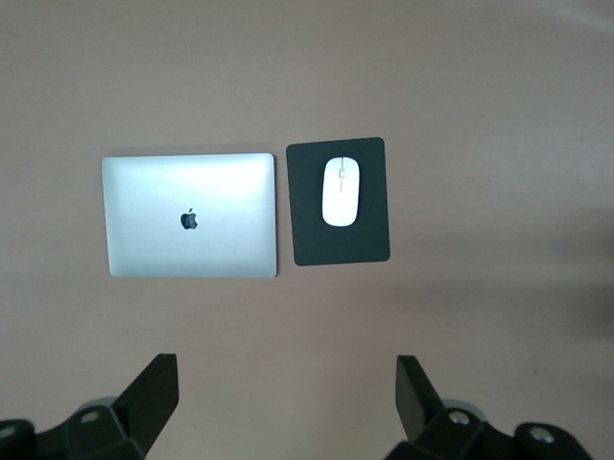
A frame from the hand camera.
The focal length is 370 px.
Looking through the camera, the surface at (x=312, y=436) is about 26.8 in away.
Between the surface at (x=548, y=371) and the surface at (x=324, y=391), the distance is 15.4 in.
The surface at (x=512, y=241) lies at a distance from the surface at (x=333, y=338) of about 13.7 in.
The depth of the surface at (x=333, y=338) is 25.9 in.
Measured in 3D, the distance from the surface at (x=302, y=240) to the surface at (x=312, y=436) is 14.4 in.
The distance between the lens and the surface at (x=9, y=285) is 27.1 in.
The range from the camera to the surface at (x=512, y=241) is 24.4 in.
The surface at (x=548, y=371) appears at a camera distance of 25.2 in.
